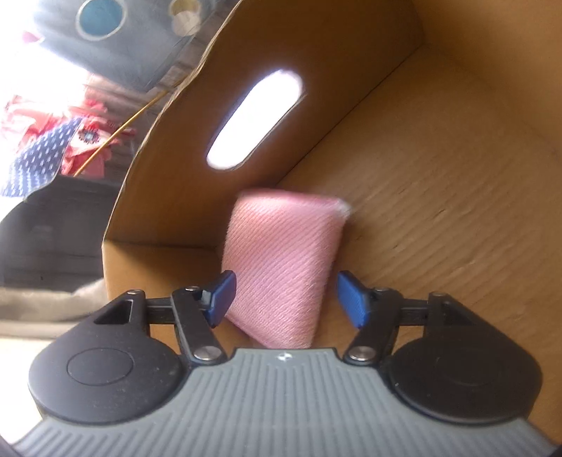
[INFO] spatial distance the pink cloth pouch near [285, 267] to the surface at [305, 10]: 14 centimeters
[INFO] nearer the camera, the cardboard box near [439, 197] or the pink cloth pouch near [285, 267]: the cardboard box
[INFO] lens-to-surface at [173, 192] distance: 15 centimeters
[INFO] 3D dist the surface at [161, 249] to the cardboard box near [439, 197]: 18 centimeters
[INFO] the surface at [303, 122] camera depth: 16 centimeters
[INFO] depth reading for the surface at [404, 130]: 14 centimeters
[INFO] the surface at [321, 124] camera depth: 17 centimeters
